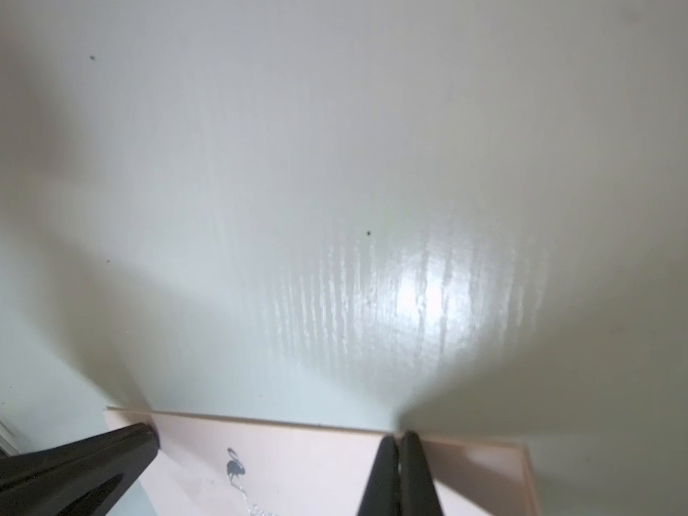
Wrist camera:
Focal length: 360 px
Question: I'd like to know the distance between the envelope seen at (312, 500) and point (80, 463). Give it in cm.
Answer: 8.9 cm

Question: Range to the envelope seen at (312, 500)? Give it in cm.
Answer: 13.3 cm

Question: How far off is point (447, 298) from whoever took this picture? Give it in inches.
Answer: 2.9 in

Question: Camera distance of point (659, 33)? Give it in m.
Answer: 0.041 m

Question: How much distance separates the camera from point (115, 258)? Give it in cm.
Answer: 13.2 cm

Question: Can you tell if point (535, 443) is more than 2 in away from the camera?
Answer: Yes

